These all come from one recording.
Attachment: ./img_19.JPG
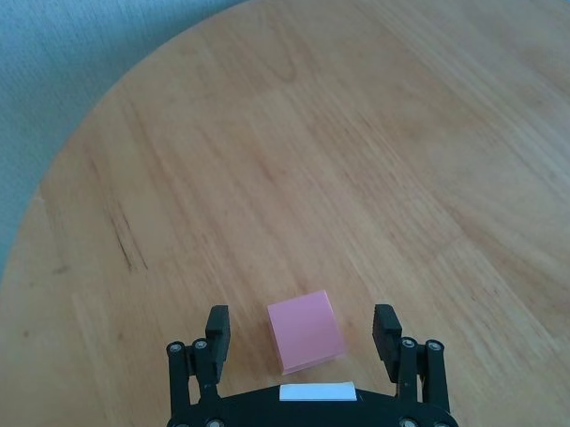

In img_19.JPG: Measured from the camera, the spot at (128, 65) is 38 cm away.
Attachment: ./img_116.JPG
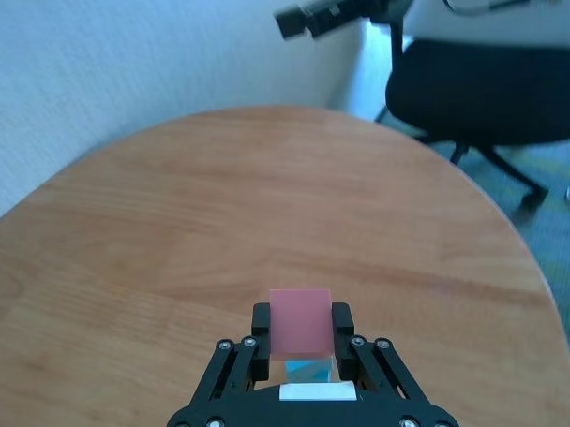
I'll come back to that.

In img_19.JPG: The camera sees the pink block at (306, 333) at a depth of 17 cm.
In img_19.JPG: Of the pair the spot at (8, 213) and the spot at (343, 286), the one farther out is the spot at (8, 213).
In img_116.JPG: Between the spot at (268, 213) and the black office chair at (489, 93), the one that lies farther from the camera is the black office chair at (489, 93).
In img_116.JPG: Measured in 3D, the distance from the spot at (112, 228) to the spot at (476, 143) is 99 cm.
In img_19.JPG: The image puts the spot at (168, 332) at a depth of 20 cm.
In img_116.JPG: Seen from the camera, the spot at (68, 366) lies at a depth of 31 cm.
